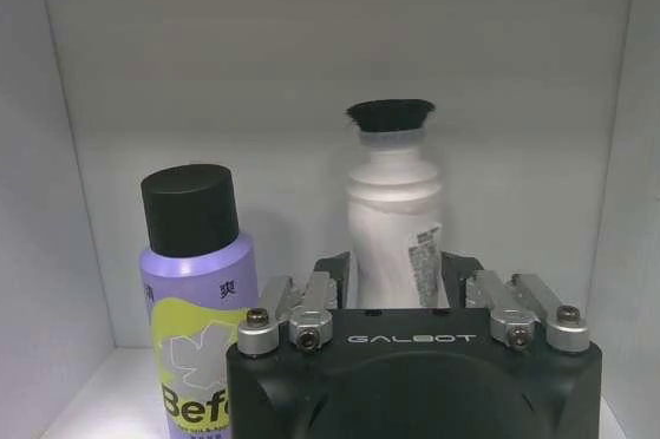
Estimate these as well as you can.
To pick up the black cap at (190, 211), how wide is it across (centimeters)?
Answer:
~3.2 cm.
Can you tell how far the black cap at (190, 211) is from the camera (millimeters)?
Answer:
~174 mm.
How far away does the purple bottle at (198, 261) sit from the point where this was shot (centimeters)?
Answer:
~17.6 cm.
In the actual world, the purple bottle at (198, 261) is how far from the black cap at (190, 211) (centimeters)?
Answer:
~1.9 cm.
